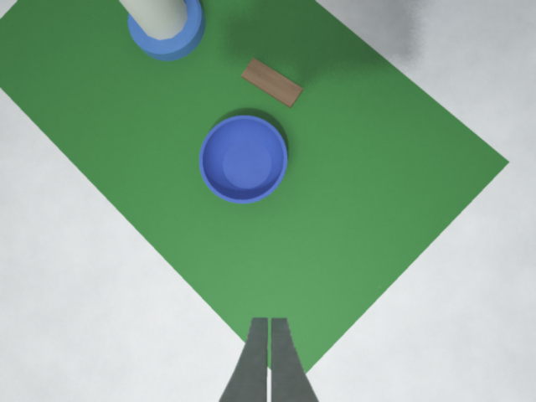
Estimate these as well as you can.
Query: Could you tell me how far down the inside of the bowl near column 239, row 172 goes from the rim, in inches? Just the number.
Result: 1.1
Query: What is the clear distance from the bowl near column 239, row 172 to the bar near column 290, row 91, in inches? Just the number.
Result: 1.5
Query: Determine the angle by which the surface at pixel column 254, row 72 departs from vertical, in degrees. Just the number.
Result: 90
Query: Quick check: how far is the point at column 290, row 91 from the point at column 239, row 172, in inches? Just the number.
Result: 4.3
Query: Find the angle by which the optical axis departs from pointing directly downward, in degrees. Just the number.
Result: 8
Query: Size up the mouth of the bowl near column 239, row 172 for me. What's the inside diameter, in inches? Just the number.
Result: 3.4
